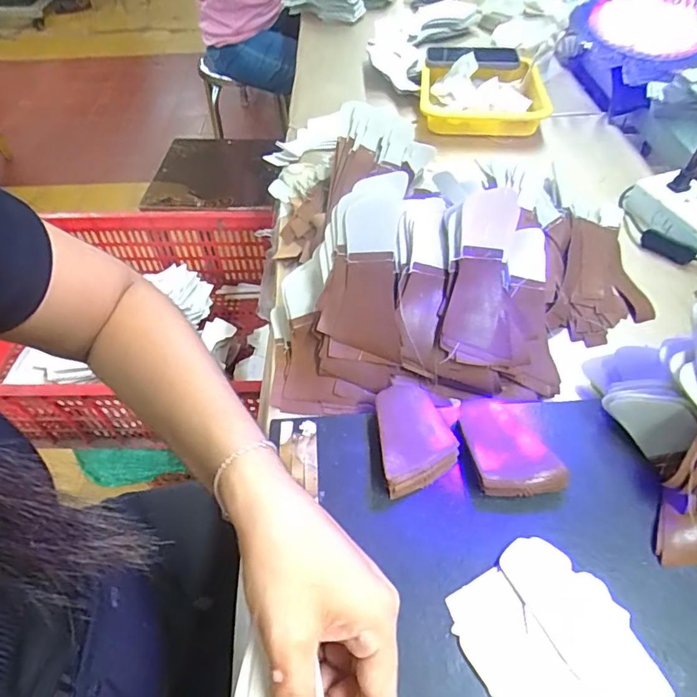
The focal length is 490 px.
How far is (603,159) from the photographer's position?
0.707 metres

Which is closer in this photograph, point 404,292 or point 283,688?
point 283,688

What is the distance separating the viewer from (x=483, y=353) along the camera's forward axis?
43.1cm

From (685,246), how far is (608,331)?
173 millimetres

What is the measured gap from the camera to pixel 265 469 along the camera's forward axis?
0.806ft

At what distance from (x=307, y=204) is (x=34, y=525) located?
19.48 inches

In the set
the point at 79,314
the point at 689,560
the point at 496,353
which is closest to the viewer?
the point at 79,314

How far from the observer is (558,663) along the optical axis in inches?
11.75

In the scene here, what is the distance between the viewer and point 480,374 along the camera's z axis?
442mm

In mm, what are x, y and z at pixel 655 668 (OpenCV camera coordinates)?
(188, 196, 299)

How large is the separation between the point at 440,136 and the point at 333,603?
73.0 cm

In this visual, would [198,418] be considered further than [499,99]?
No

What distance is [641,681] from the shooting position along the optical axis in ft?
0.965

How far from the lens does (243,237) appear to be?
0.960m

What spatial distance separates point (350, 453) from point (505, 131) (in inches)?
23.18

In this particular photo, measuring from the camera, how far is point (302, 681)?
0.695 feet

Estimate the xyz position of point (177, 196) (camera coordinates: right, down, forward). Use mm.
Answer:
(-371, -332, 1061)

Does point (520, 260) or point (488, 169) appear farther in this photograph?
point (488, 169)

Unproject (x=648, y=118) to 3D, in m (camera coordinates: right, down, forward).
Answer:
(0.469, -0.359, 0.761)

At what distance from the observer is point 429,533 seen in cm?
35.6

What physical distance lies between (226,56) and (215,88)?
18.3 cm

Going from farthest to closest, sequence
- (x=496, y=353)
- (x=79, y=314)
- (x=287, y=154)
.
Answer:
(x=287, y=154) > (x=496, y=353) > (x=79, y=314)

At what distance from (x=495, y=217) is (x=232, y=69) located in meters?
1.285
